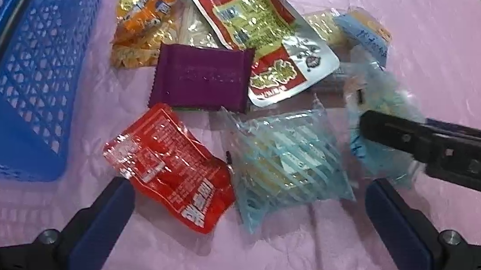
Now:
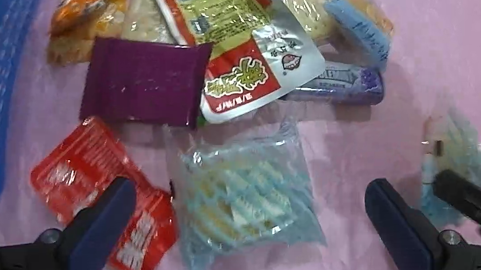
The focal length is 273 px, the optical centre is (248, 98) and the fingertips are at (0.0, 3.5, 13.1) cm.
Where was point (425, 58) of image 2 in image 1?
[424, 60]
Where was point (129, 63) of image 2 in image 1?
[189, 63]
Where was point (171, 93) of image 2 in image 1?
[225, 85]
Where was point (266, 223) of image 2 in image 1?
[309, 172]
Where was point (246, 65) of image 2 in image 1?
[279, 65]
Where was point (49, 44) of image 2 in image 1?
[112, 53]
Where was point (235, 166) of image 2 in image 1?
[283, 130]
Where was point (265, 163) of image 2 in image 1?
[304, 128]
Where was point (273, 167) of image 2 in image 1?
[310, 131]
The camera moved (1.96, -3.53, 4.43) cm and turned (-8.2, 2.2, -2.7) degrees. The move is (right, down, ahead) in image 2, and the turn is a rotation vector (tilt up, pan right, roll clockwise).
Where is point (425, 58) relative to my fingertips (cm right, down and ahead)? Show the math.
Same point in image 1: (424, 60)
Lens distortion: large, but it mostly cancels out here
Without the rotation = (424, 60) rotated by (8.2, -2.2, 2.7) degrees = (417, 29)
Parallax in y = 29 - 58 = -29 px
Pixels from centre = 29 - 98 = -69 px
Depth = (focal length × move down - pixels from centre × move ahead) / parallax = (273 × (-3.53) - (-69) × 4.43) / (-29) = (-963.69 - (-305.67)) / (-29) = -658.02 / (-29) = 22.7 cm
Right of the camera ≈ 17.6 cm
Down from the camera ≈ -4.0 cm
Offset = (right, down, depth) - fingertips = (17.6, -4.0, 22.7) - (0.0, 3.5, 13.1) = (17.6, -7.5, 9.6) cm
Is that point where the fingertips would close? no
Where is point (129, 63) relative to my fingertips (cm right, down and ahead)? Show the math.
Same point in image 1: (189, 63)
Lens distortion: too large to triangulate
Estimated depth ≈ 13.7 cm
Right of the camera ≈ -6.4 cm
Down from the camera ≈ -1.9 cm
Offset = (right, down, depth) - fingertips = (-6.4, -1.9, 13.7) - (0.0, 3.5, 13.1) = (-6.4, -5.4, 0.6) cm
Is that point where the fingertips would close? no
